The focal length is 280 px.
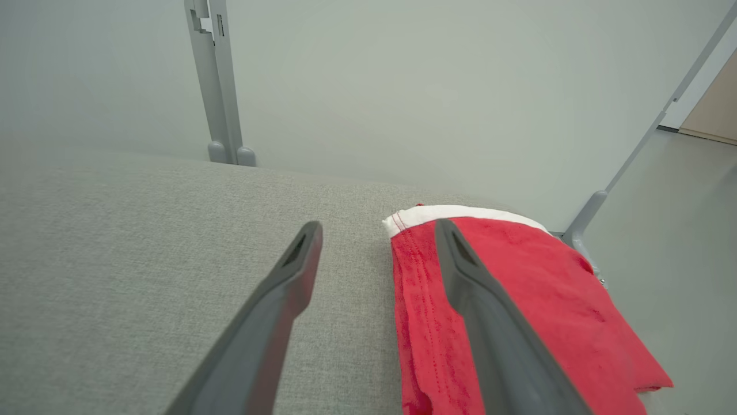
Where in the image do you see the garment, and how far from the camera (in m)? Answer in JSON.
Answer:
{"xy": [535, 287], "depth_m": 0.197}

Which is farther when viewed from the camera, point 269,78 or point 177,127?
point 177,127

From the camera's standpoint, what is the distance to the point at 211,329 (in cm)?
19.2

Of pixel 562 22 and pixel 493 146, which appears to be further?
pixel 493 146

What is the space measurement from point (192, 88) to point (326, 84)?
0.292 metres

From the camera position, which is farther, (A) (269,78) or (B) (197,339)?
(A) (269,78)

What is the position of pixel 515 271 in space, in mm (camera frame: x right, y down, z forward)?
(104, 46, 202)

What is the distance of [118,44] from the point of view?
0.541 metres

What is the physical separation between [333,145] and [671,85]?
0.757 metres

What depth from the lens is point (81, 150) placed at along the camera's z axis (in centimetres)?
34.5

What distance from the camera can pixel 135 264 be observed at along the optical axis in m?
0.220

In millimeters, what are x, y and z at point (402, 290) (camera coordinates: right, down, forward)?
(26, 63, 215)

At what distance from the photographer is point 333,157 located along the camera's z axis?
691 millimetres

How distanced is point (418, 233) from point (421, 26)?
464mm

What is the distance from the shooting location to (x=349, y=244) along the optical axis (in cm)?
28.1

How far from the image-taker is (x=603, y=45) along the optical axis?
1.772ft

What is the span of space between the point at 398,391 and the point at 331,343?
0.054 m

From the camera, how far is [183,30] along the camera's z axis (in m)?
0.532
